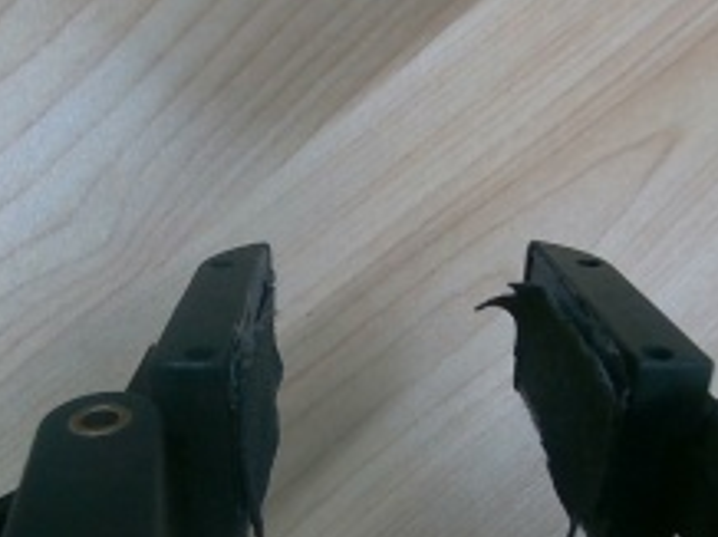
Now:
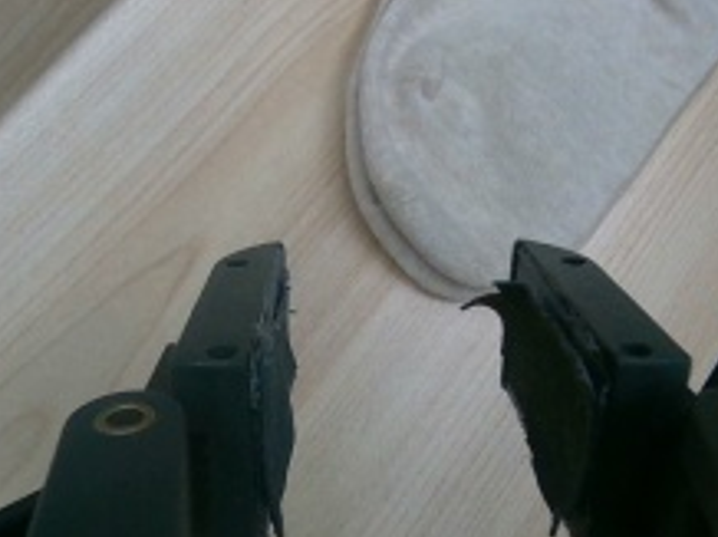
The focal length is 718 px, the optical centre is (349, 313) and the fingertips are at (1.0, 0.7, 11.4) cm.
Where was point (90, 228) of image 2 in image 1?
[573, 102]
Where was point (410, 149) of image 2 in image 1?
out of view
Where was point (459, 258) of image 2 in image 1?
out of view
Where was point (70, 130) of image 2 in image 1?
[546, 13]
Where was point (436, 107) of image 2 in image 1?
out of view
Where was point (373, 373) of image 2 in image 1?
out of view
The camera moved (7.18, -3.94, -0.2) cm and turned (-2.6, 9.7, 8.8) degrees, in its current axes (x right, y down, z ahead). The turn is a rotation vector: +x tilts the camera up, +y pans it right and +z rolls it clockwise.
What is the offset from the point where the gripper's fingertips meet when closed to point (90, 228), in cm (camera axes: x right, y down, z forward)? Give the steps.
Same point in image 1: (573, 102)
Lens distortion: small
Corrected for the turn = (573, 102) rotated by (2.6, -9.7, -8.8) degrees = (412, 52)
Parallax in x = 412 - 90 = 322 px
Pixels from centre = 412 - 349 = 63 px
Depth = (focal length * move right - pixels from centre * move ahead) / parallax = (718 * 7.18 - 63 * (-0.2)) / 322 = (5155.24 - (-12.6)) / 322 = 5167.84 / 322 = 16.0 cm
Right of the camera = (x - centre x) * depth / focal length = (90 - 349) * 16.0 / 718 = -5.8 cm
Down from the camera = (y - centre y) * depth / focal length = (228 - 313) * 16.0 / 718 = -1.9 cm
From the fingertips = (right, down, depth) - fingertips = (-5.8, -1.9, 16.0) - (1.0, 0.7, 11.4) = (-6.8, -2.6, 4.6) cm
Is that point where the fingertips would close? no
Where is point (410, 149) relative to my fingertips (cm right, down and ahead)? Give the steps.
Same point in image 1: out of view, so can't triangulate
Depth: about 17.9 cm
Right of the camera = (x - centre x) * depth / focal length = (410 - 349) * 17.9 / 718 = 1.5 cm
Down from the camera = (y - centre y) * depth / focal length = (149 - 313) * 17.9 / 718 = -4.1 cm
From the fingertips = (right, down, depth) - fingertips = (1.5, -4.1, 17.9) - (1.0, 0.7, 11.4) = (0.5, -4.8, 6.5) cm
Is that point where the fingertips would close? no
